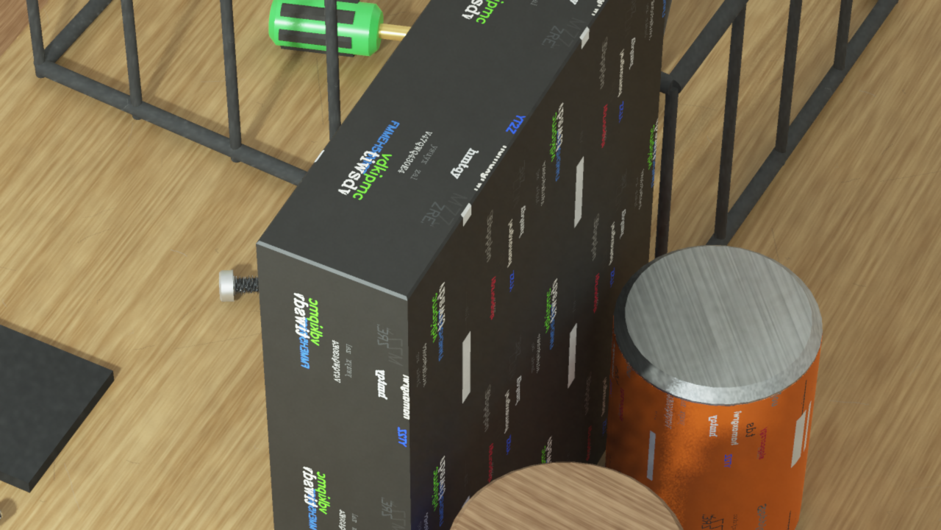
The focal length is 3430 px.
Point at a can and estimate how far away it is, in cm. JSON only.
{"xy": [715, 386], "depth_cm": 118.7}
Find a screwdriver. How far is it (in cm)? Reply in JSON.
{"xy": [309, 31], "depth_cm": 143.5}
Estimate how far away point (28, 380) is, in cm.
132.2
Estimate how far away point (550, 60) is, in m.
1.09
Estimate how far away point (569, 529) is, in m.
1.10
